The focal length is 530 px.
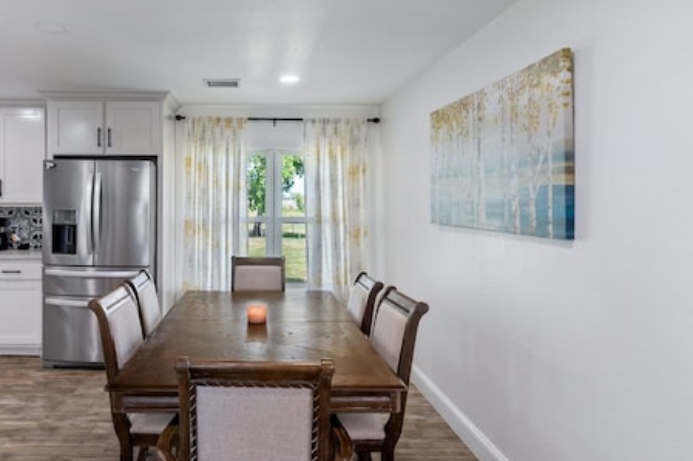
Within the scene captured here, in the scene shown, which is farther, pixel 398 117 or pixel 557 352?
pixel 398 117

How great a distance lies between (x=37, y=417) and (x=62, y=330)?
1.11m

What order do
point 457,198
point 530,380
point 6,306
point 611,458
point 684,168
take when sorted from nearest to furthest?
point 684,168
point 611,458
point 530,380
point 457,198
point 6,306

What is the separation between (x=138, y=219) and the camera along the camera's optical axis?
433 centimetres

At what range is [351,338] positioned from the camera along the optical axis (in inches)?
98.8

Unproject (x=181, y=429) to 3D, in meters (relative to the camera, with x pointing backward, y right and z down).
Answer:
(-1.52, -0.48, 0.58)

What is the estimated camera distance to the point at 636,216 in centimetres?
190

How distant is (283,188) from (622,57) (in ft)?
12.3

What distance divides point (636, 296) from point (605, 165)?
1.55 ft

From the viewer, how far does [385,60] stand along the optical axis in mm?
3654

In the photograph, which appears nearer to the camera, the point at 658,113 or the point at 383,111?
the point at 658,113

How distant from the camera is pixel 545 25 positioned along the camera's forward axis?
244 centimetres

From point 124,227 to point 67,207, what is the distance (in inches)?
20.9

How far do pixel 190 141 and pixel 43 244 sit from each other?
63.1 inches

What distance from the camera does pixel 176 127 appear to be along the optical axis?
4.98 meters

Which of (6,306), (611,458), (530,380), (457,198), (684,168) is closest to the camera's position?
(684,168)

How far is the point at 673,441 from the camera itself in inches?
69.6

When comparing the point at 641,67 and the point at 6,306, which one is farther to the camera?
the point at 6,306

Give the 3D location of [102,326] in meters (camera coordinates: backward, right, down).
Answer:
(-2.12, -1.01, 0.39)

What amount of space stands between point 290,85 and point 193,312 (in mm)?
2138

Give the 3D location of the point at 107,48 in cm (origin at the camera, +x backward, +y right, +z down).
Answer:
(-315, -148, -113)

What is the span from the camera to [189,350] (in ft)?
7.32

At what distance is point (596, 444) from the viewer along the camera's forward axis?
6.96 feet
